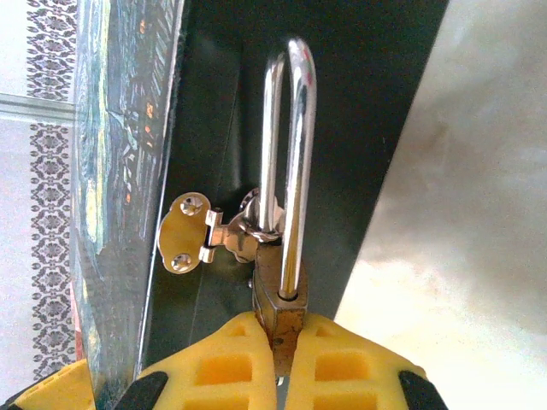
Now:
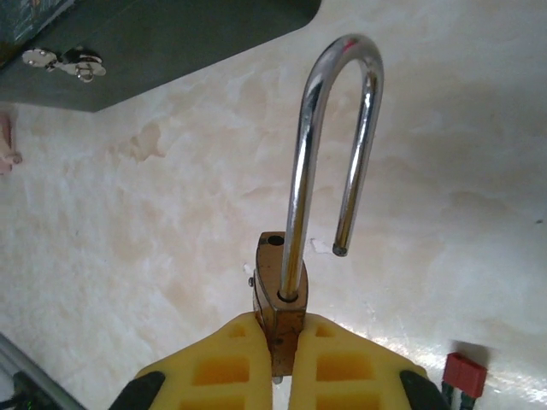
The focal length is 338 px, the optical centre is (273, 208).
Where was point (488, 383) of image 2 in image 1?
out of view
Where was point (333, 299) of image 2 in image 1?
out of view
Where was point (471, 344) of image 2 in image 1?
out of view
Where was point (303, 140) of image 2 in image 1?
moved
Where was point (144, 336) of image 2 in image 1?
out of view
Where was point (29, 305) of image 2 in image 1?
out of view
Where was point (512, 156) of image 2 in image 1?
out of view
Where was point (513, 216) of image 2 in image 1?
out of view
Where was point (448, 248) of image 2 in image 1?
out of view
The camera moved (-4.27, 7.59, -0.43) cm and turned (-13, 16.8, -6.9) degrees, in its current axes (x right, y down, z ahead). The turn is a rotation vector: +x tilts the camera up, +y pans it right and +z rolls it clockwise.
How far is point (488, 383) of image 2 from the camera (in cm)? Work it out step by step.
Match in image 1: out of view, so can't triangulate
Depth by eye ≈ 12.9 cm
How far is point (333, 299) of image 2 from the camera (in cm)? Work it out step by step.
Match in image 1: out of view, so can't triangulate
Depth by eye ≈ 16.8 cm
